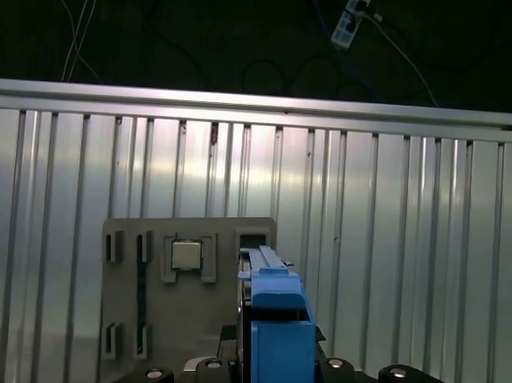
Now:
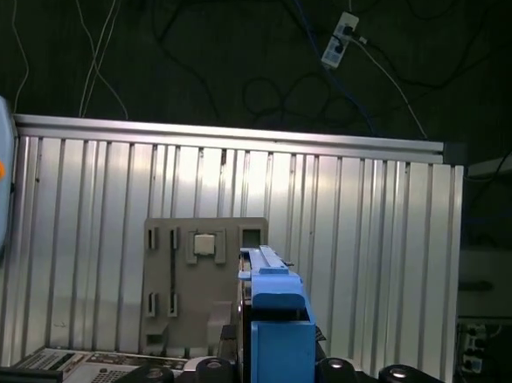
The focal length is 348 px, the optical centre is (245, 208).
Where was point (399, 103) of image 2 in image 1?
[419, 88]
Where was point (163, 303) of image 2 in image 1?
[128, 339]
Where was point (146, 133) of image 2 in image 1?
[107, 101]
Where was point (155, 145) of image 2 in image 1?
[118, 117]
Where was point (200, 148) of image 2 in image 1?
[181, 121]
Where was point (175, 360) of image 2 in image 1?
out of view
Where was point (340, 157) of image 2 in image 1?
[375, 134]
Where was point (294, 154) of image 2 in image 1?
[311, 130]
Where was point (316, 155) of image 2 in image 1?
[343, 131]
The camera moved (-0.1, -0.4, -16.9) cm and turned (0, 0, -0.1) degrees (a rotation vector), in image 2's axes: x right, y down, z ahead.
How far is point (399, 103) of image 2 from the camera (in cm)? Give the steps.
Same point in image 1: (419, 88)
Lens distortion: small
Without the rotation = (419, 88) rotated by (0, 0, 0.1) degrees = (419, 88)
Shift in x = 419 - 399 = 20 px
Pixels from centre = 419 - 245 = 174 px
Depth = (focal length * move right - pixels from centre * move ahead) / shift = (348 * (-0.1) - 174 * (-16.9)) / 20 = (-34.8 - (-2940.6)) / 20 = 2905.8 / 20 = 145.3 cm
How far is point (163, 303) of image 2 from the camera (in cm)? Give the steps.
Same point in image 1: (128, 339)
Lens distortion: small
Without the rotation = (128, 339) rotated by (0, 0, 0.1) degrees = (128, 339)
Shift in y = 339 - 303 = 36 px
Pixels from centre = 339 - 208 = 131 px
Depth = (focal length * move down - pixels from centre * move ahead) / shift = (348 * (-0.4) - 131 * (-16.9)) / 36 = (-139.2 - (-2213.9)) / 36 = 2074.7 / 36 = 57.6 cm
